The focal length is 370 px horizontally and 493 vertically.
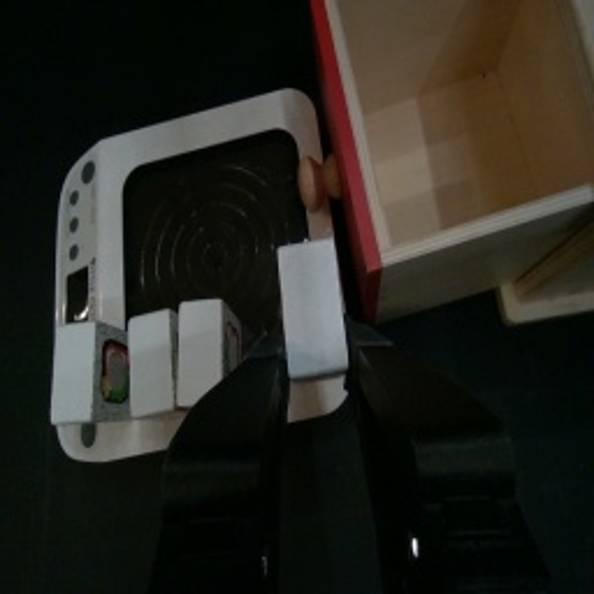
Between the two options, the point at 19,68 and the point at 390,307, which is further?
the point at 19,68

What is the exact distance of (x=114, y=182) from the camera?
23.7cm

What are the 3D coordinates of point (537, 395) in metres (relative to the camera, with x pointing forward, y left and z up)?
(0.203, -0.134, -0.042)

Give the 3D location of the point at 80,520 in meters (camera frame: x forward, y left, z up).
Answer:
(0.215, 0.131, -0.101)

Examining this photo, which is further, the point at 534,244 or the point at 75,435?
the point at 75,435

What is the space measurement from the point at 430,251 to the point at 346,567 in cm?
13.7

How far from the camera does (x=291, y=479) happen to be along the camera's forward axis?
20.9cm

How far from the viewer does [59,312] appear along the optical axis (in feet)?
0.771

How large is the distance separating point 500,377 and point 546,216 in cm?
9.5

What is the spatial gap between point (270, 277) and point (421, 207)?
0.100 meters

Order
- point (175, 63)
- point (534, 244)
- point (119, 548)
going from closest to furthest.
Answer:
point (534, 244) < point (119, 548) < point (175, 63)

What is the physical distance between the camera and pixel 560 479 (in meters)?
0.193

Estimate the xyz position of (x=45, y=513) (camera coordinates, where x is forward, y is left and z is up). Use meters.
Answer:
(0.218, 0.153, -0.099)

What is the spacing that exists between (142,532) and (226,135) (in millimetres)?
187

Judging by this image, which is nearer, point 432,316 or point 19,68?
point 432,316

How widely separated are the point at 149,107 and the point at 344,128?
18.3 centimetres

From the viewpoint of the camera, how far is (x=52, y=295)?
24.8 centimetres

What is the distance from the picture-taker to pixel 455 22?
0.667 feet

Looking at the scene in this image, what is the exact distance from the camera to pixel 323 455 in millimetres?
209

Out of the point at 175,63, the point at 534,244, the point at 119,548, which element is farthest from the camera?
the point at 175,63

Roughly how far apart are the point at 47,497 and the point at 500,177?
1.035 ft

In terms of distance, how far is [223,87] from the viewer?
0.269 m

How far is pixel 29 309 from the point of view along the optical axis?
248mm
